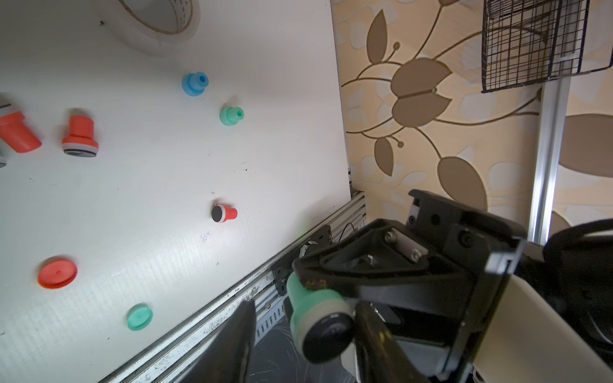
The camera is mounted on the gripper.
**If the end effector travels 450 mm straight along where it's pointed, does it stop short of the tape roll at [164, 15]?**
No.

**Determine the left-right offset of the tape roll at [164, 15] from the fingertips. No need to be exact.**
181 mm to the left.

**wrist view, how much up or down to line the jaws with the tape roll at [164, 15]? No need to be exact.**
153 mm up.

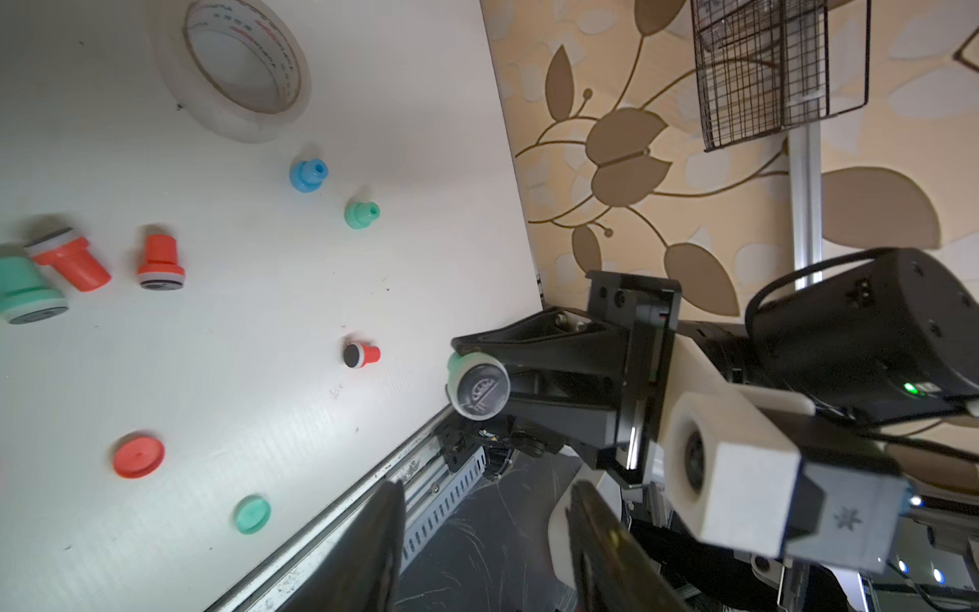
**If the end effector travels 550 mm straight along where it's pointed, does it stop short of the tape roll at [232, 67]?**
No.

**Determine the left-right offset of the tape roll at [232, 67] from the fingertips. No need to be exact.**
225 mm to the left.

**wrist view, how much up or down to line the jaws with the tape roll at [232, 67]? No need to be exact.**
128 mm up.

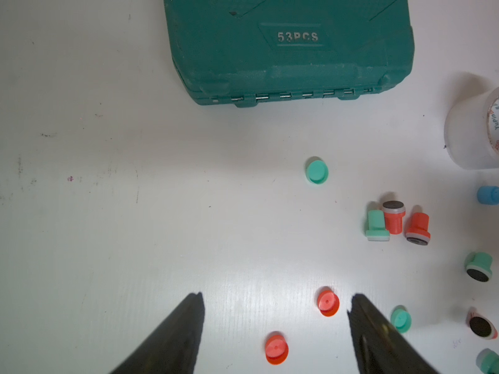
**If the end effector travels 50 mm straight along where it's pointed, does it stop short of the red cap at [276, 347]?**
Yes.

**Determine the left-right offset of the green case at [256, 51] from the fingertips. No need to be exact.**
18 mm to the left.

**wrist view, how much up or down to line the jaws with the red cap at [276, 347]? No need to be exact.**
171 mm down.

